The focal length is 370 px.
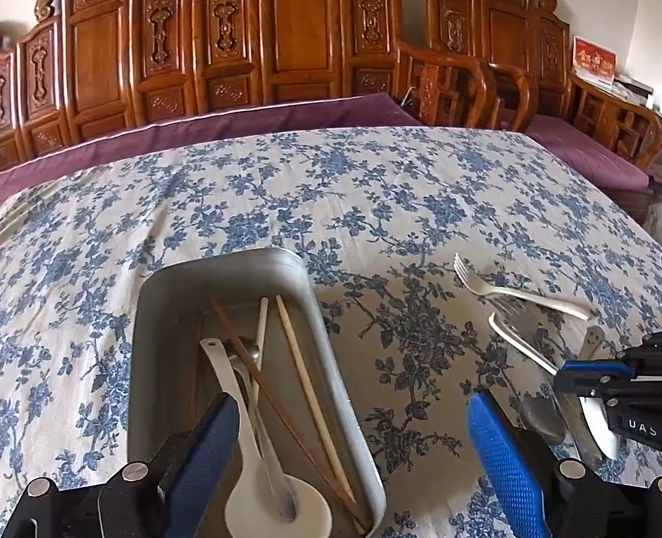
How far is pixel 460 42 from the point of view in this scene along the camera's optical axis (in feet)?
3.710

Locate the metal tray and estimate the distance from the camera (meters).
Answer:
(147, 348), 0.223 meters

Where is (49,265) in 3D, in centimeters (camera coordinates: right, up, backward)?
(-33.7, 1.3, -34.7)

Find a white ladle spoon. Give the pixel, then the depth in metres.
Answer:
(277, 509), 0.170 metres

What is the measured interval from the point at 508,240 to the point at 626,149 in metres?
1.189

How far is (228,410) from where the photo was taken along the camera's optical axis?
105 mm

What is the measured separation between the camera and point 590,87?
1.102 meters

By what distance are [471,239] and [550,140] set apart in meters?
0.839

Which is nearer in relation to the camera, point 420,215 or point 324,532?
point 324,532

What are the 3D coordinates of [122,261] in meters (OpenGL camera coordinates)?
(-0.223, 0.012, -0.349)

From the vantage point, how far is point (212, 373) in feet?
0.817

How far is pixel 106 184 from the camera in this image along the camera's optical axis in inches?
19.27

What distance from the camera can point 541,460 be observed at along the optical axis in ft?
0.233

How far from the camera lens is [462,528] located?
0.166 m

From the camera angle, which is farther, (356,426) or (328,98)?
(328,98)

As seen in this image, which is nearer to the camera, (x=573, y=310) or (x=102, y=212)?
(x=573, y=310)

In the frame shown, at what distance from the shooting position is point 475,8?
3.497ft

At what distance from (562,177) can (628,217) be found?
5.40 inches

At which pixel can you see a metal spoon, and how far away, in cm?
(274, 474), 18.3 cm

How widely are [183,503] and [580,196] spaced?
63.0 cm
